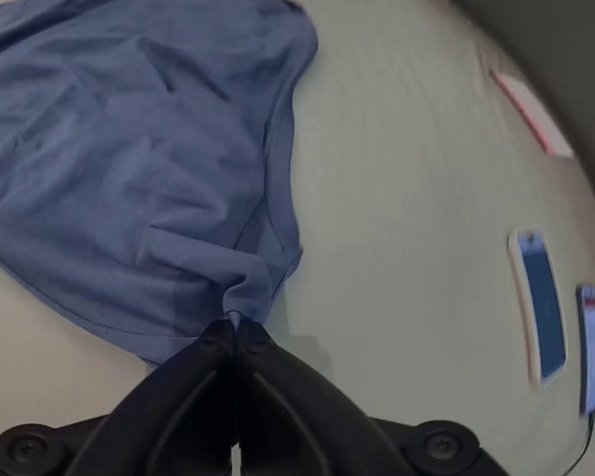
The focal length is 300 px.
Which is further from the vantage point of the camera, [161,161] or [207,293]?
[161,161]

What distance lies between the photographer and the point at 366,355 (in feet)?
0.58

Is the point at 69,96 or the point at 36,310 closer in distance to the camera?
the point at 36,310

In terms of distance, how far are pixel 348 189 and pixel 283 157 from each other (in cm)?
5.5

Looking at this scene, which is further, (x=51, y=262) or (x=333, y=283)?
(x=333, y=283)

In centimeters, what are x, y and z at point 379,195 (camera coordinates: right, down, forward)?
(6.5, -3.2, 23.1)

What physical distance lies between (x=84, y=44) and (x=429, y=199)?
1.147 feet

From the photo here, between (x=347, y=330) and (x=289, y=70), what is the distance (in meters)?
0.23

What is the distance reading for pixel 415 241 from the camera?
222mm

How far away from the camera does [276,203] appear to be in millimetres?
198

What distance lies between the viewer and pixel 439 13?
1.876ft

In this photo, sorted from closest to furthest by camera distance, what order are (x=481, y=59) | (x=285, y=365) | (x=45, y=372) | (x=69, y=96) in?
(x=285, y=365), (x=45, y=372), (x=69, y=96), (x=481, y=59)

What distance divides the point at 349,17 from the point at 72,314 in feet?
1.66

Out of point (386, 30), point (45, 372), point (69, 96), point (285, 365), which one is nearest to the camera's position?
point (285, 365)

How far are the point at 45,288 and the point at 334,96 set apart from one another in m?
0.28

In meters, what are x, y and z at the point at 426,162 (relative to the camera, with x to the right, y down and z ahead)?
(0.125, -0.067, 0.266)

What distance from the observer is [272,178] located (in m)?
0.20

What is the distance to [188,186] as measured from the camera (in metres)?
0.16

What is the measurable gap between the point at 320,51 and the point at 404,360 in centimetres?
31.9

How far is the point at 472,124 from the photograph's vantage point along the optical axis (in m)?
0.33

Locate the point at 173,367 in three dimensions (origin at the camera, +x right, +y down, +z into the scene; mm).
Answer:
(-34, 39, 78)

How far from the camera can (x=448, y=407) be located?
0.18 meters

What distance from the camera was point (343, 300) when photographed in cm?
18.7
